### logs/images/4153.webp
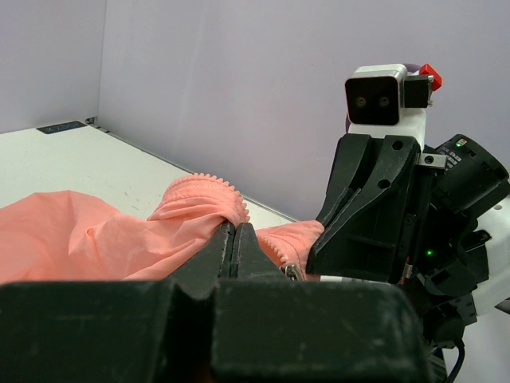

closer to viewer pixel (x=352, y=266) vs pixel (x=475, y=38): pixel (x=352, y=266)
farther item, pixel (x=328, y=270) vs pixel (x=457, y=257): pixel (x=457, y=257)
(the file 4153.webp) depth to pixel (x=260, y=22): 597 mm
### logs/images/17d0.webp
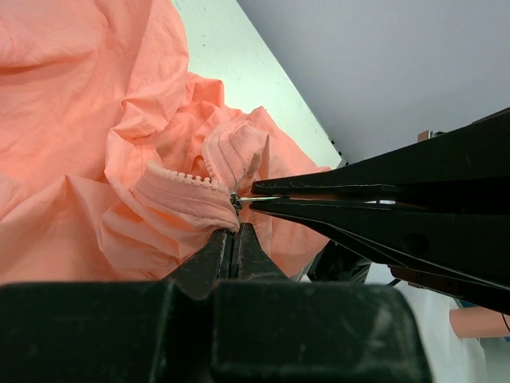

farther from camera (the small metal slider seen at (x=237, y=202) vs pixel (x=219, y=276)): the small metal slider seen at (x=237, y=202)
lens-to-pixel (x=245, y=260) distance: 96 mm
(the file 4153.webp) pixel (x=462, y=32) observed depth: 494 mm
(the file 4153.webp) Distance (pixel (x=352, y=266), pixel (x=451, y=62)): 497 mm
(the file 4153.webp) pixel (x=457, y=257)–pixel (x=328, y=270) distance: 185 mm
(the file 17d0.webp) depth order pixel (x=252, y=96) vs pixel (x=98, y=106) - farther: pixel (x=252, y=96)
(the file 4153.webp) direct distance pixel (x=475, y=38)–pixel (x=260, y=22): 362 mm
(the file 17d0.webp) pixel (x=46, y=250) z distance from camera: 211 mm
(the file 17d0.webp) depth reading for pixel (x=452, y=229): 98 mm
